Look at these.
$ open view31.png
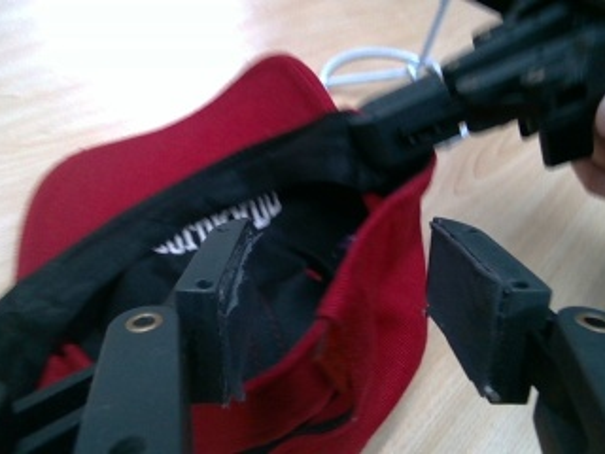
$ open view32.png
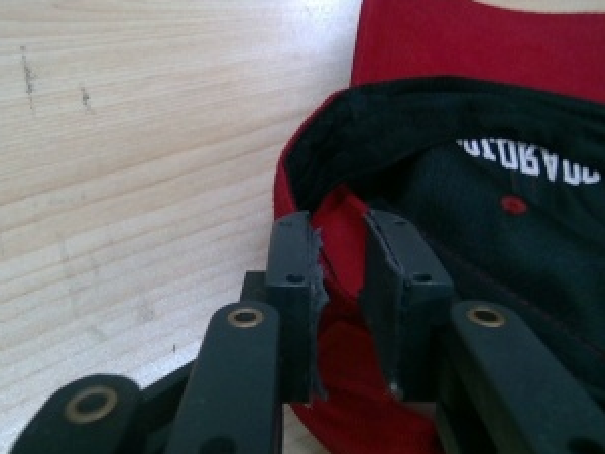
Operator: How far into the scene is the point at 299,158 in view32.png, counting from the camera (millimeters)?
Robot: about 136 mm
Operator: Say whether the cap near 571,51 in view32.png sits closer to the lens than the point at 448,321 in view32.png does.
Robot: no
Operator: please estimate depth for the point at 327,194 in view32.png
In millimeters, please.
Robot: about 160 mm
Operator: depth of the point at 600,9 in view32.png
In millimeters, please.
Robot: about 277 mm
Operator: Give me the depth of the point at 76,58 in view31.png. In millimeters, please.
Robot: about 337 mm
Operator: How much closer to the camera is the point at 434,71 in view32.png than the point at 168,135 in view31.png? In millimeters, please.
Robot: 76 mm
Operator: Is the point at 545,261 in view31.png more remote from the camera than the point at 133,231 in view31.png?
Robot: yes
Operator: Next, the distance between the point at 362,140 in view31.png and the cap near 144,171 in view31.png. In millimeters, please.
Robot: about 142 mm
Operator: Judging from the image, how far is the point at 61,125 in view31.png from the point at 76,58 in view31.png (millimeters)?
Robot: about 85 mm
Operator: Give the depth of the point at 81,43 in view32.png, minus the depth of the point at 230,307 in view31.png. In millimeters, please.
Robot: 125 mm
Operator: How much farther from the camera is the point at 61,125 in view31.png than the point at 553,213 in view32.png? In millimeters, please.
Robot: 107 mm
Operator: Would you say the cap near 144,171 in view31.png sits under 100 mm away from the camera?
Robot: no
